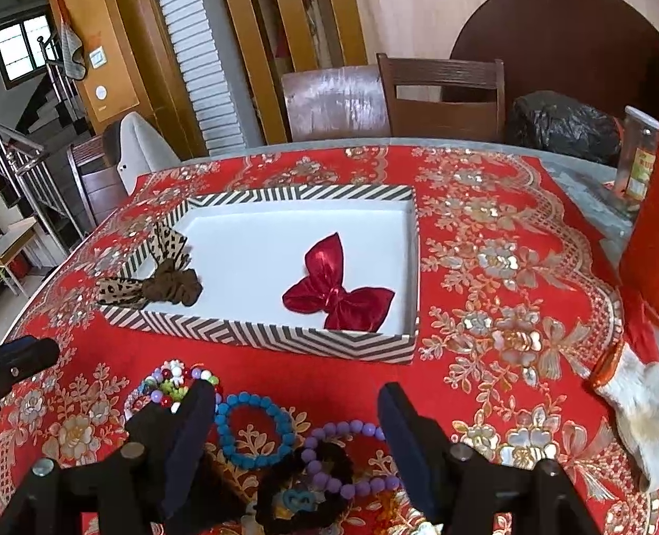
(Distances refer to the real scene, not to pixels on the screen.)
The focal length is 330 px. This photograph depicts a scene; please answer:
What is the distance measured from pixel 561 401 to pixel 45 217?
2.688m

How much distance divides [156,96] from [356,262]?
1.205 metres

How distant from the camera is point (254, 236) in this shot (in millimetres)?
400

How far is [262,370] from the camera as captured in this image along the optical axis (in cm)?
24.9

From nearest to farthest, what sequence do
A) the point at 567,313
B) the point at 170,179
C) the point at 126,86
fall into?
the point at 567,313 → the point at 170,179 → the point at 126,86

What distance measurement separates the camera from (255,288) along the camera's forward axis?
0.324m

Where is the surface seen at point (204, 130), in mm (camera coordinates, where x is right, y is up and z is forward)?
(-501, 585, 1193)

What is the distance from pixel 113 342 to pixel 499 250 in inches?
17.36

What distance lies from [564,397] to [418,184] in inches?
13.83

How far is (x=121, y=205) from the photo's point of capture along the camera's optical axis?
0.614m

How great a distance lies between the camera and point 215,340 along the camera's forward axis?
27.1 centimetres

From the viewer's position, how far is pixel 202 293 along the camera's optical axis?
0.331 meters

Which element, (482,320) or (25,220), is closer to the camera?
(482,320)

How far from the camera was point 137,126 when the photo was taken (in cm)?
87.4

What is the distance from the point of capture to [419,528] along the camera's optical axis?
0.469 ft

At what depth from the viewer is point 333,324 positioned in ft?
0.851

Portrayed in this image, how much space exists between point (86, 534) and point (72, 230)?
2.536m

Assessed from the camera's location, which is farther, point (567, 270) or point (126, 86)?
point (126, 86)

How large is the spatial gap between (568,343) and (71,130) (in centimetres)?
413.0

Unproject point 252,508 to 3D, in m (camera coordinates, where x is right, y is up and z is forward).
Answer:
(-0.047, -0.155, 0.163)

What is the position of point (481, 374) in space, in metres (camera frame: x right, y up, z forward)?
(0.119, -0.079, 0.221)

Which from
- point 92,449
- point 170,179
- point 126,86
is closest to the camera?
point 92,449

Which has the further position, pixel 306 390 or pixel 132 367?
pixel 132 367
